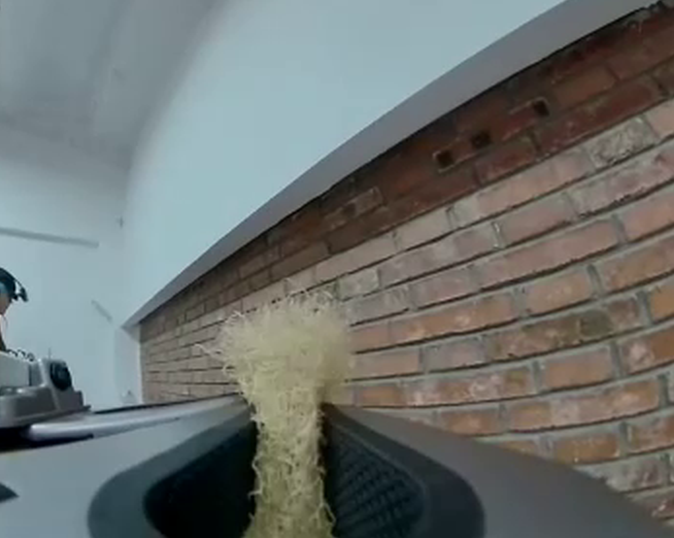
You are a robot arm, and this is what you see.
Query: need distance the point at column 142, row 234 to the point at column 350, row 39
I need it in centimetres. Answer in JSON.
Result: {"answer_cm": 166.2}
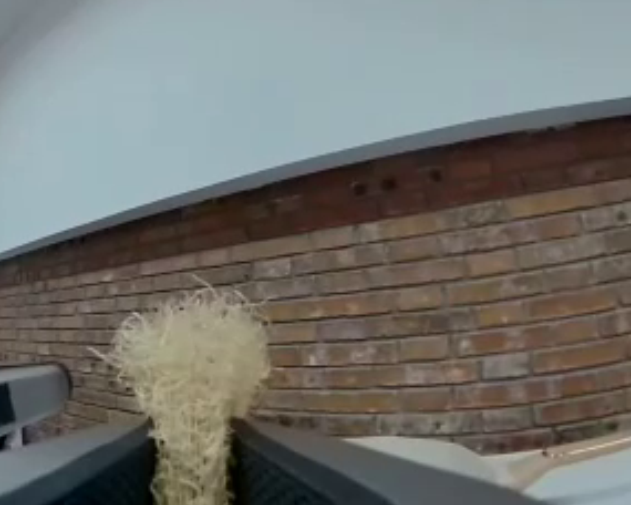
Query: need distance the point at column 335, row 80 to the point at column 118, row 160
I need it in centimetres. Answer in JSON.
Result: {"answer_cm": 75.7}
